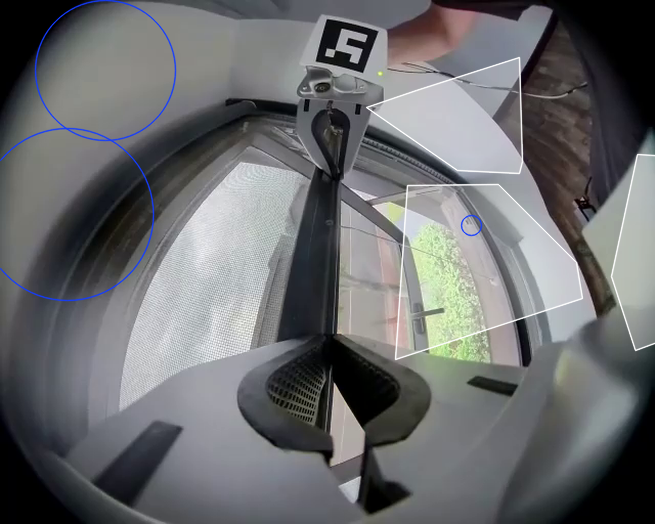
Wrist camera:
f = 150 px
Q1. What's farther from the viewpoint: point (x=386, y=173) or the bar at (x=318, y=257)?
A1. point (x=386, y=173)

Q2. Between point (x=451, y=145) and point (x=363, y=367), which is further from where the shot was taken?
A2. point (x=451, y=145)

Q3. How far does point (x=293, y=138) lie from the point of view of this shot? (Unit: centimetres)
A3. about 39.7cm

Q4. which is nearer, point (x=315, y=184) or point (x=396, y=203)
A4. point (x=315, y=184)

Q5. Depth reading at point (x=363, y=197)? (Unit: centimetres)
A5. about 58.0cm

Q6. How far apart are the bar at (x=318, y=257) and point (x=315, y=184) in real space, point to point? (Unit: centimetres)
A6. about 8.4cm

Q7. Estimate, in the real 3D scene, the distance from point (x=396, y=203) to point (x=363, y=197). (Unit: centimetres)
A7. about 14.0cm

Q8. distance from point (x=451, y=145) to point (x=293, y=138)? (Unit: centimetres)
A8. about 52.9cm

